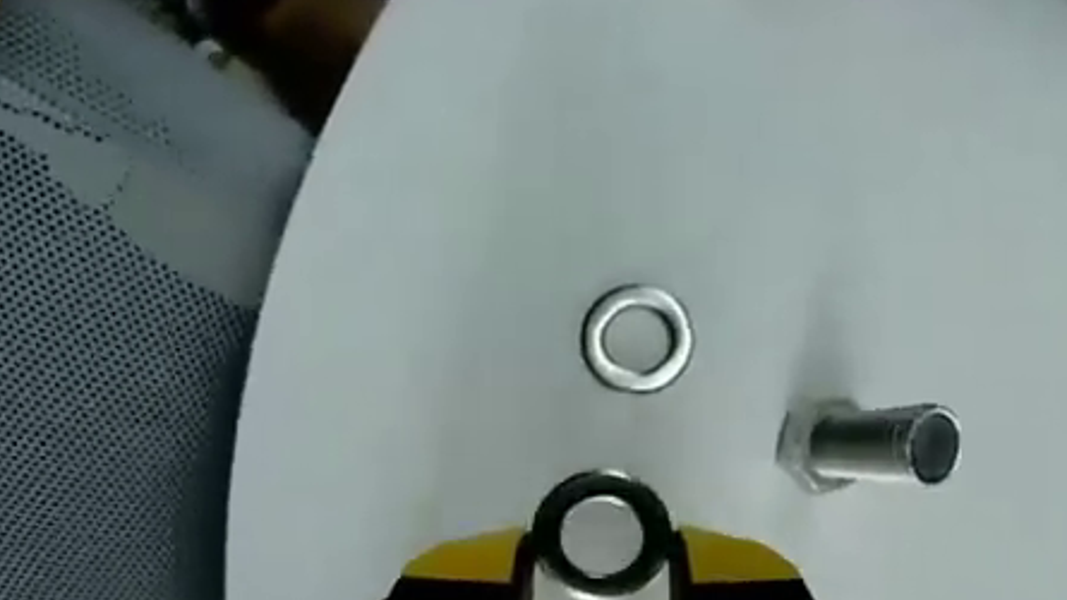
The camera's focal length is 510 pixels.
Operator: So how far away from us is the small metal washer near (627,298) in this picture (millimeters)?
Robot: The camera is 169 mm from the small metal washer near (627,298).
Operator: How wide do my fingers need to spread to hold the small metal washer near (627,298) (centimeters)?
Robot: About 3.6 cm.
